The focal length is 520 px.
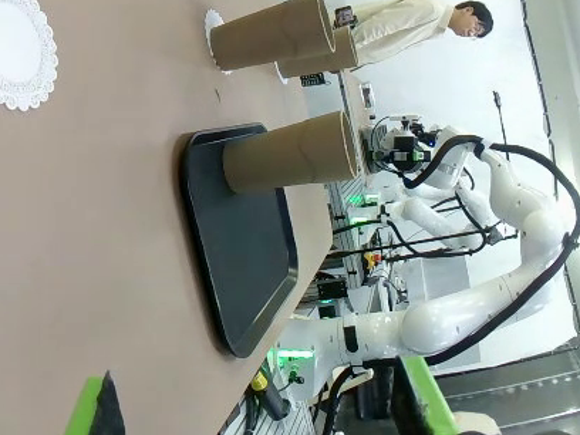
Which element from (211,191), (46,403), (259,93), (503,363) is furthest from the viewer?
(503,363)

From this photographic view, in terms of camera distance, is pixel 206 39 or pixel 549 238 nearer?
pixel 206 39

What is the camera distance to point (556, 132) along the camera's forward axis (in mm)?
3795

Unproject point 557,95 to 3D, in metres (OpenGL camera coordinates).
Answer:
(2.179, 0.956, -3.714)

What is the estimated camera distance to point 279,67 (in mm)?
1030

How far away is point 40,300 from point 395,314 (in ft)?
2.936

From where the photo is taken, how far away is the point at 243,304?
623 mm

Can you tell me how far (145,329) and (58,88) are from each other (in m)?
0.205

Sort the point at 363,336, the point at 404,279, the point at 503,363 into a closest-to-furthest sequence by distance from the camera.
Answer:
the point at 363,336
the point at 404,279
the point at 503,363

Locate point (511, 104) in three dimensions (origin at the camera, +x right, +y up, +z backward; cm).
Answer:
(159.1, 79.2, -341.0)

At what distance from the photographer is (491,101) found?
3.413m

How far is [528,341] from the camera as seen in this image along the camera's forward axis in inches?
122.11

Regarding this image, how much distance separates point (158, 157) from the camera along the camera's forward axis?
491 mm

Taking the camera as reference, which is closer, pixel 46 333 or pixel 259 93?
pixel 46 333

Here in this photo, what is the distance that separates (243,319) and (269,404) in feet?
1.361

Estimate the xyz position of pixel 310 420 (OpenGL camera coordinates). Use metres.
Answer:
(0.058, -0.533, -1.290)

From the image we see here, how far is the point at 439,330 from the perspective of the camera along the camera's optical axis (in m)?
0.978

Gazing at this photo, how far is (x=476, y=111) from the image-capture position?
343.7 centimetres

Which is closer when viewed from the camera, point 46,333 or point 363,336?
point 46,333

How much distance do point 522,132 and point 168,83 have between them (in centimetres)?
347.7

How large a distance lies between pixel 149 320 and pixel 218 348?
5.45 inches

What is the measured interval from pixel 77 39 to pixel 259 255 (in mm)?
408

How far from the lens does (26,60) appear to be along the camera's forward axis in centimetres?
31.3
